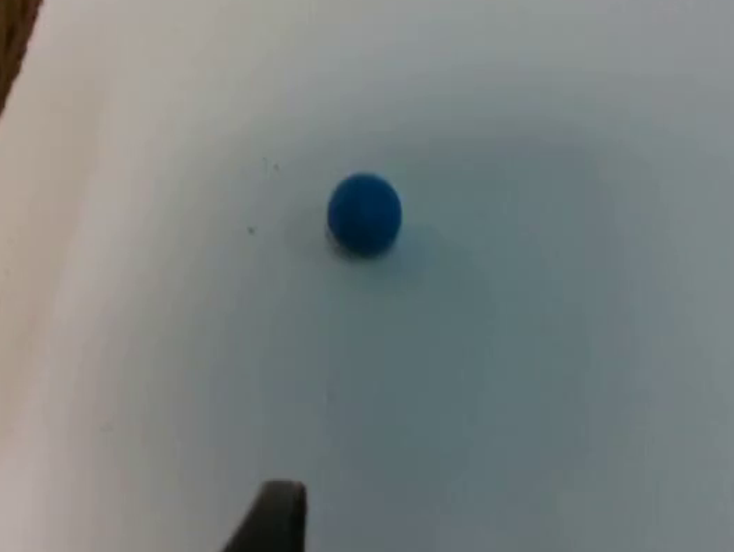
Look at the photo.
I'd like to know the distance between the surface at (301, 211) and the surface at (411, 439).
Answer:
The distance from the surface at (301, 211) to the surface at (411, 439) is 15.7 cm.
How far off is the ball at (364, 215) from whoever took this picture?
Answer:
The ball at (364, 215) is at a depth of 44.4 cm.
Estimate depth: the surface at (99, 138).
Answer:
The estimated depth of the surface at (99, 138) from the camera is 53.5 cm.
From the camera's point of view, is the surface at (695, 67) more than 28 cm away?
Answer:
yes
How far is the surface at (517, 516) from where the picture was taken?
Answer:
The distance from the camera to the surface at (517, 516) comes out to 38.1 cm.
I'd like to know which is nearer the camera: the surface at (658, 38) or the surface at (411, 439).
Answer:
In this photo, of the surface at (658, 38) and the surface at (411, 439), the one closer to the camera is the surface at (411, 439).
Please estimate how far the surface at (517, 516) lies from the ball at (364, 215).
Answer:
From the surface at (517, 516) to the ball at (364, 215) it is 16.8 cm.
